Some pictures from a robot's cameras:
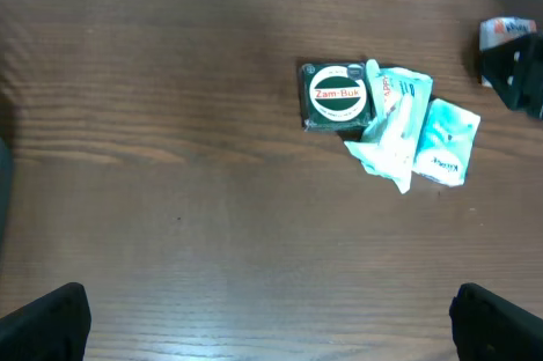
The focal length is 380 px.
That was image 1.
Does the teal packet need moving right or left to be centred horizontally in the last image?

left

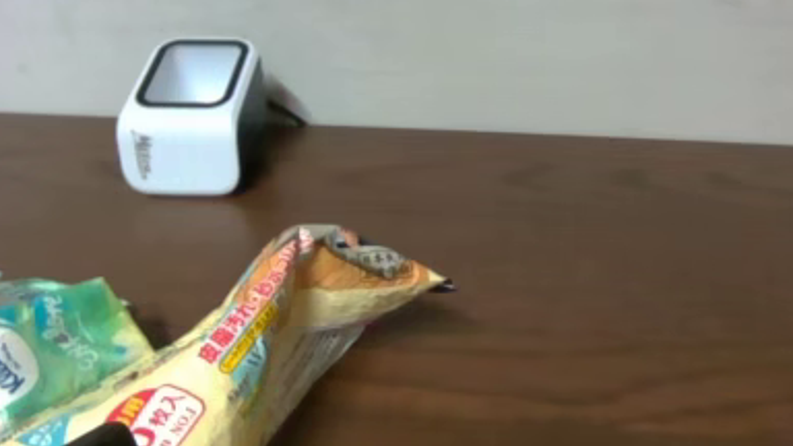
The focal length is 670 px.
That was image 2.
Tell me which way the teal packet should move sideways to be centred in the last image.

right

